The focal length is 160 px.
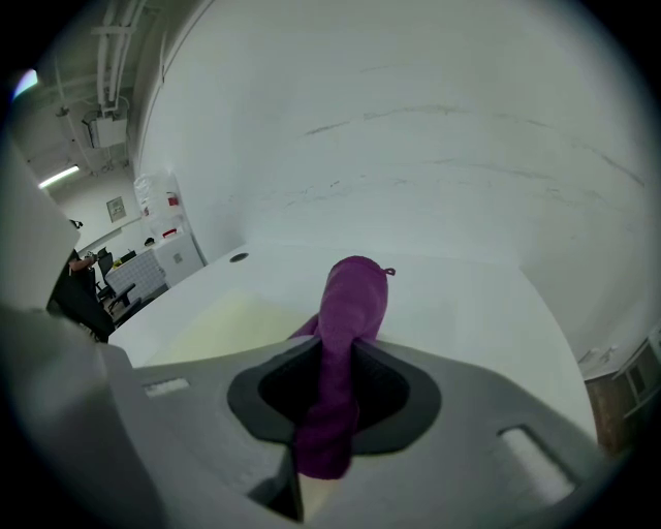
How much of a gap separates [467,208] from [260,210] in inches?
23.12

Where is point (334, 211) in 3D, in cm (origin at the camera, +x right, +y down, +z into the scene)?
(0.9, -12.7, 39.1)

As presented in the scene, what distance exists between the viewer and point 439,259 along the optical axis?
0.313 meters

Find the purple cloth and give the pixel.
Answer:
(353, 305)

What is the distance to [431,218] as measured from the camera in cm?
29.7

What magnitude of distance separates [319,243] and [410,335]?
34.4 centimetres

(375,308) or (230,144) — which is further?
(230,144)

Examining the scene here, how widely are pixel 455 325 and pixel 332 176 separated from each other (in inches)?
15.15

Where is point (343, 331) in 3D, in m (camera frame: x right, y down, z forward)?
(0.009, 0.048, 0.100)

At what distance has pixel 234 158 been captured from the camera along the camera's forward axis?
0.450 meters

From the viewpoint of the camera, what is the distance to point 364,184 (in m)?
0.329

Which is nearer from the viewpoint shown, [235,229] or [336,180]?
[336,180]

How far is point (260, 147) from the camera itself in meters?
0.390

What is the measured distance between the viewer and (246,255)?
0.502 meters

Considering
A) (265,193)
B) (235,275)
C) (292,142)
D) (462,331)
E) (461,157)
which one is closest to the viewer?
(462,331)

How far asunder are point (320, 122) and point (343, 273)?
37.8 centimetres

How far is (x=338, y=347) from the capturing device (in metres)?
0.097

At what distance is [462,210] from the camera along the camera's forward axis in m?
0.259
